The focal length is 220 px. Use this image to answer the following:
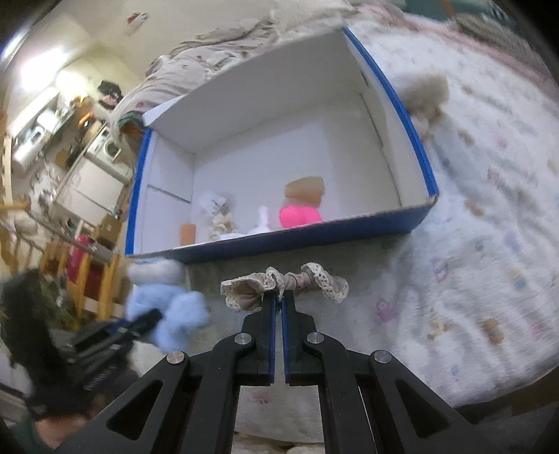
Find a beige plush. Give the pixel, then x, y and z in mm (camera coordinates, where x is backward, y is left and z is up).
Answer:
(426,94), at (-182, -198, 197)

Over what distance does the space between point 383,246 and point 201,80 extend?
99.5 centimetres

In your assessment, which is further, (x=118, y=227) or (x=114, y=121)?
(x=118, y=227)

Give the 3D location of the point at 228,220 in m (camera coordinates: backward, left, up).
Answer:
(-0.297, 0.070, 0.031)

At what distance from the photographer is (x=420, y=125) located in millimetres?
210

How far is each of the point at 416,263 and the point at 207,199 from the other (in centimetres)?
31.0

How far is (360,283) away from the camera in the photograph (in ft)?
0.666

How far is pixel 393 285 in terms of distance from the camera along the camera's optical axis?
0.185 meters

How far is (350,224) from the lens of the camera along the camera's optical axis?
0.138 m

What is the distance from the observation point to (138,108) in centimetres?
45.0

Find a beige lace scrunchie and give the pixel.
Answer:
(284,284)

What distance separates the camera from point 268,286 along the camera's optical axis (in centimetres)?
12.2

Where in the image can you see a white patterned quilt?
[489, 244]

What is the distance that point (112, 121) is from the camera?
0.641 metres

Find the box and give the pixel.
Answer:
(314, 234)

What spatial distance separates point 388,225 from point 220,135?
31.5 cm

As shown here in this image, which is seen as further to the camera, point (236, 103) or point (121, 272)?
point (121, 272)

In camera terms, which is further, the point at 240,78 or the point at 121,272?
the point at 121,272

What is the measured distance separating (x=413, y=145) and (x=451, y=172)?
0.151 m

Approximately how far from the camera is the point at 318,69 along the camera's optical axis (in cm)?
21.0

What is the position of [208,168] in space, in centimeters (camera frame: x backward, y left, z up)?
(-35.5, 12.4, 13.1)
